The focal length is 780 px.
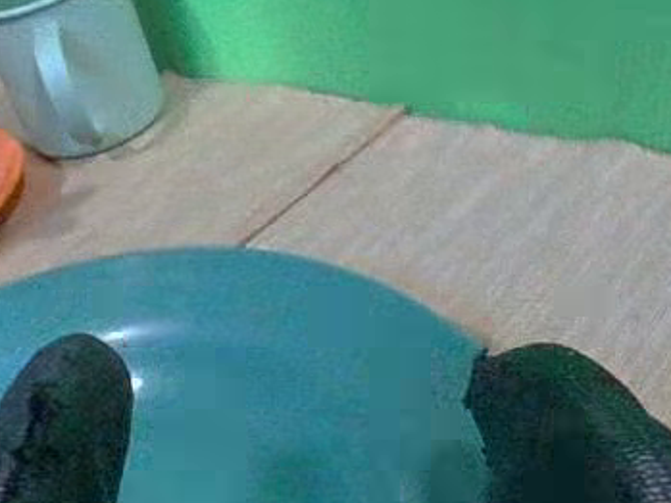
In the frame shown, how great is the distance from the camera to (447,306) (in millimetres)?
246

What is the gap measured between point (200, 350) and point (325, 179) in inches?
4.97

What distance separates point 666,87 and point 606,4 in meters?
0.033

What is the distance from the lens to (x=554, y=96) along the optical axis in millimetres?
298

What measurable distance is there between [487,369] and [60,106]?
0.996ft

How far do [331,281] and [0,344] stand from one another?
104 mm

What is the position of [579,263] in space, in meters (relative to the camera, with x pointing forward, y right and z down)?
(0.251, 0.075, 0.005)

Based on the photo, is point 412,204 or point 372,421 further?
point 412,204

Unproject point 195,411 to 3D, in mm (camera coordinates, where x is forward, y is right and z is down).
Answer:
(206, -38, 44)

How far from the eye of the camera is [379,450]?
175 mm

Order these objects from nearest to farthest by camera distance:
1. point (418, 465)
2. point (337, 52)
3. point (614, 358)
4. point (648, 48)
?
point (418, 465), point (614, 358), point (648, 48), point (337, 52)

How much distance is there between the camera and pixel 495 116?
0.319m

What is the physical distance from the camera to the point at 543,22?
0.933 feet

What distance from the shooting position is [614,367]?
8.41 inches

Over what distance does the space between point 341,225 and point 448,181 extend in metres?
0.044

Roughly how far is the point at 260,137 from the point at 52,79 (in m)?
0.097

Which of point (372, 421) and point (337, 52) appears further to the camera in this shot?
point (337, 52)

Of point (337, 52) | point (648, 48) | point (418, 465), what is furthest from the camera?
point (337, 52)

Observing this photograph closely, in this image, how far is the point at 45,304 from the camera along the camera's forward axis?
0.757ft

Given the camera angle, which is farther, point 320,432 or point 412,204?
point 412,204

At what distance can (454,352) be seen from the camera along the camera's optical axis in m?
0.182

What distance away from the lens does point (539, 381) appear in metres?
0.086

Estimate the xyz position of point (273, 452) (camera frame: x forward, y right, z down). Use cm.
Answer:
(18.9, -1.5, 5.0)
